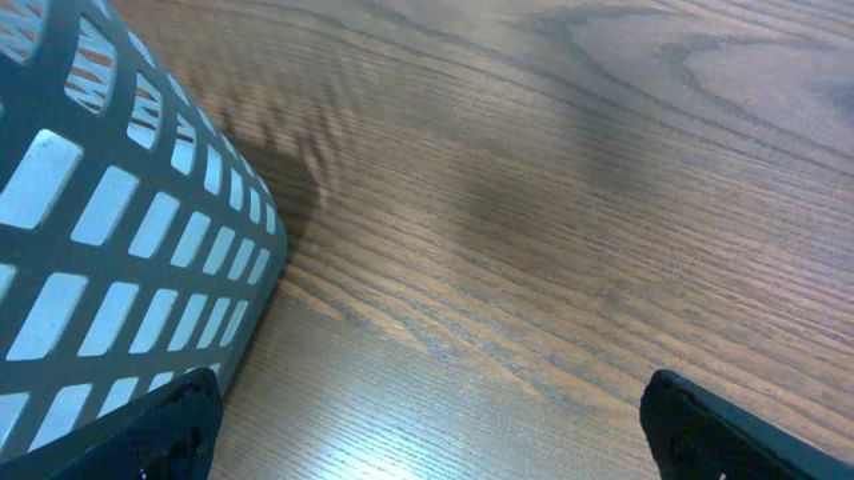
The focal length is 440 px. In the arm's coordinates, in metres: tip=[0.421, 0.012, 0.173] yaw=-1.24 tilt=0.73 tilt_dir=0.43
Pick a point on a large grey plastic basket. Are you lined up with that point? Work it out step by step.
Large grey plastic basket: at (143, 240)
Going straight down, the gripper lands at: (452, 372)
Offset right in the image ≈ -0.104 m
Offset up in the image ≈ 0.046 m
Image right, in the arm's axes = (cos(yaw), sin(yaw)) = (cos(-1.24), sin(-1.24)) = (0.325, -0.946)
Image up, in the arm's axes = (-sin(yaw), cos(yaw)) = (0.946, 0.325)
Move = offset right * image right + offset up * image up = -0.104 * (0.325, -0.946) + 0.046 * (0.946, 0.325) = (0.010, 0.113) m
Goal = tip + move = (0.421, 0.012) + (0.010, 0.113) = (0.431, 0.125) m
Length of the move = sqrt(0.010^2 + 0.113^2) = 0.113 m
Lined up (within 0.02 m)? 0.113 >= 0.02, so no
